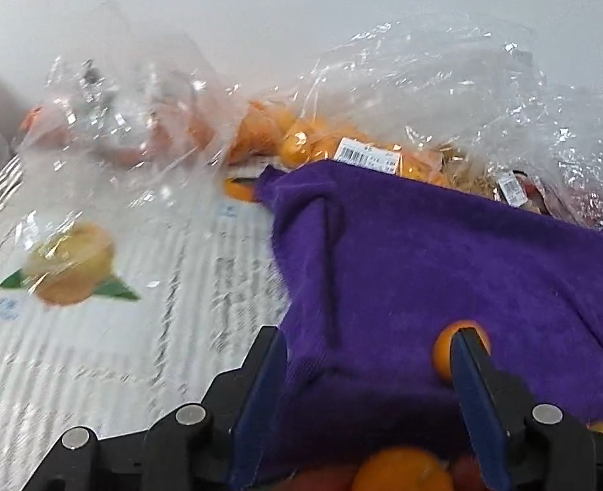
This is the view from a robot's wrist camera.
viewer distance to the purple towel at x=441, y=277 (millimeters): 276
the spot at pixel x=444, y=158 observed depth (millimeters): 388
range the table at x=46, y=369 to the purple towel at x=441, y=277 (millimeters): 255
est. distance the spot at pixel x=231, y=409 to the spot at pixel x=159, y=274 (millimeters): 165
